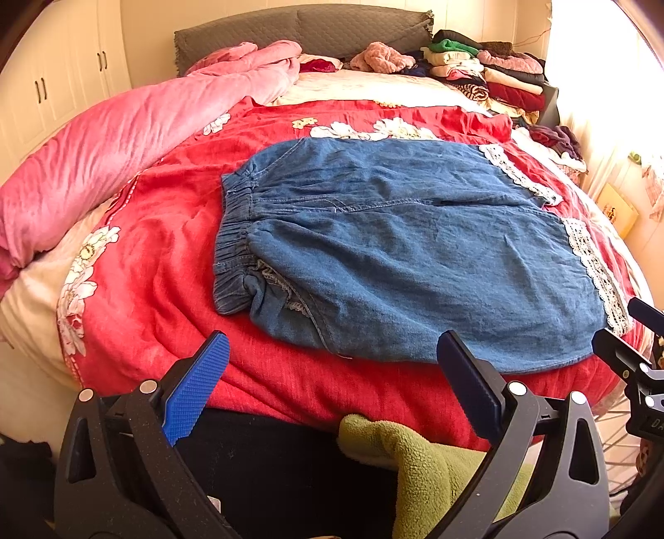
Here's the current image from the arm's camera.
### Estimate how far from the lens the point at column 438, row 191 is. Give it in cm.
26.5 cm

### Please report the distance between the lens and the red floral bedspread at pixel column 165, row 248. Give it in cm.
23.3 cm

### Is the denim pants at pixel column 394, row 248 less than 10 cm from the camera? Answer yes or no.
no

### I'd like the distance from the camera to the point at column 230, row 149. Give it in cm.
37.0 cm

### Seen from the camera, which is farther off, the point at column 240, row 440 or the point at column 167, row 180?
the point at column 167, row 180

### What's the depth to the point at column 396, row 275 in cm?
20.0 cm

